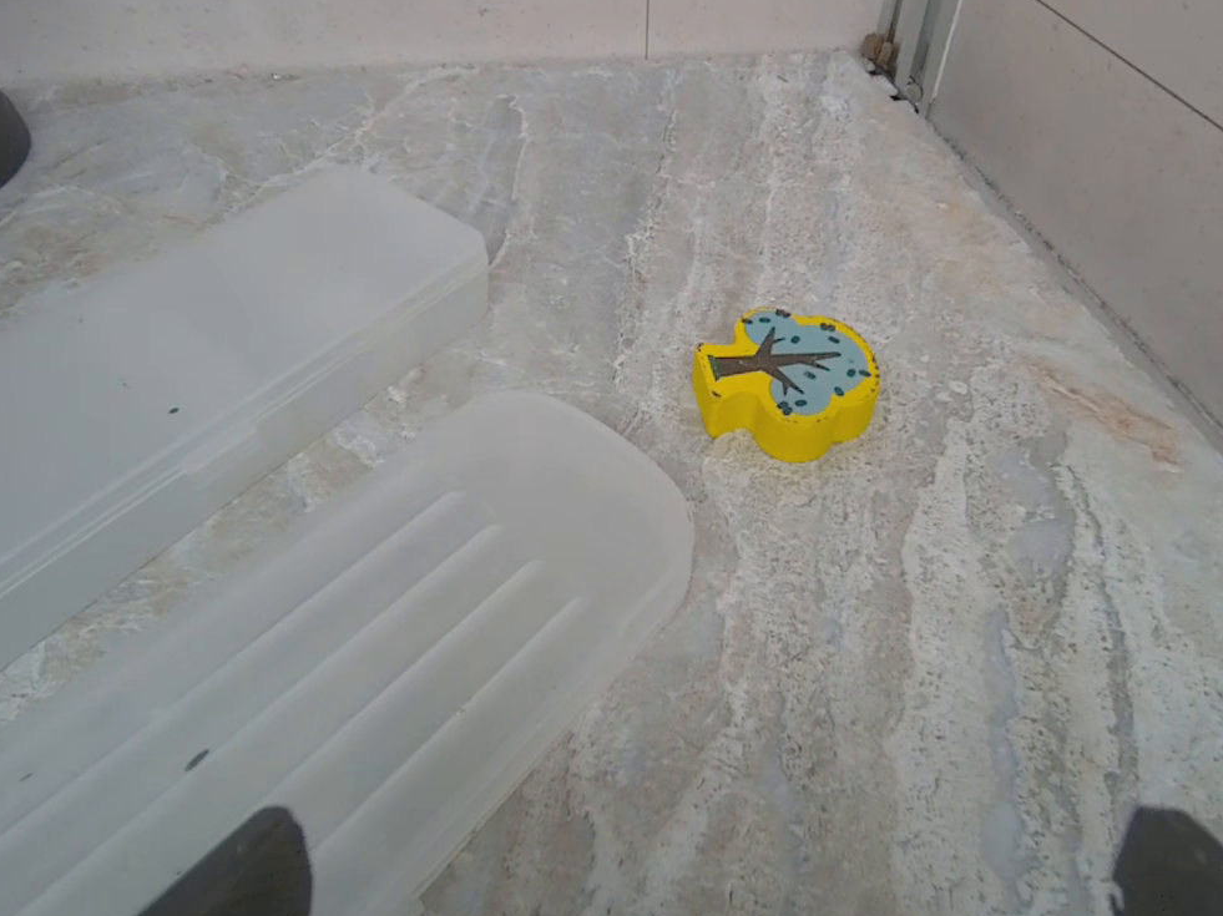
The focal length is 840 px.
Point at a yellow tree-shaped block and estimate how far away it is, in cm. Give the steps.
Position in the image: (791, 381)
Edges: (694, 367), (875, 403)
Size in the image = sqrt((875 - 694)^2 + (403 - 367)^2) = 185 px
Physical size: about 5.6 cm
Depth = focal length * physical size / size in the image = 840 * 5.6 / 185 = 25.4 cm
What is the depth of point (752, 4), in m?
0.484
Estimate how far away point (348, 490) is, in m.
0.226
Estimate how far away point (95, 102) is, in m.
0.372
